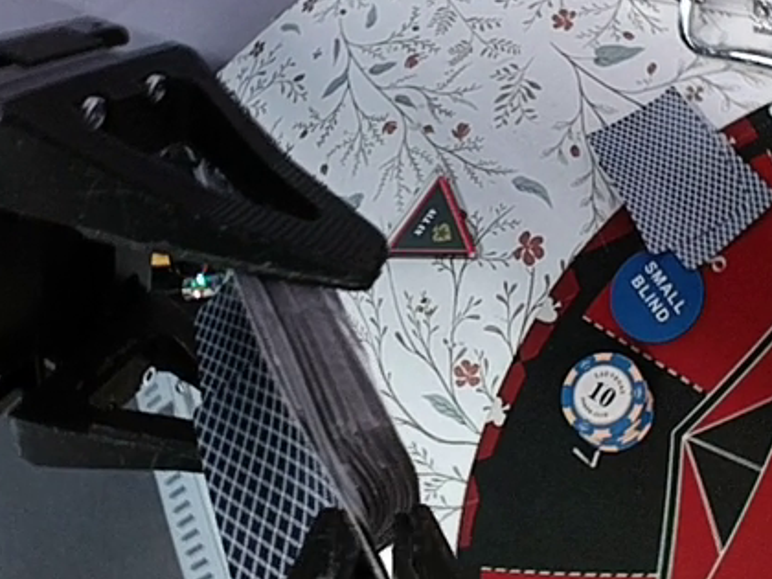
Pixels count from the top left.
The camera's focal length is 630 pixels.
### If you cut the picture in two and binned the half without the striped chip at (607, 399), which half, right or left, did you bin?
Left

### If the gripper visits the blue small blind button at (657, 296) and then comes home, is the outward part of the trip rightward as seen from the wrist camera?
Yes

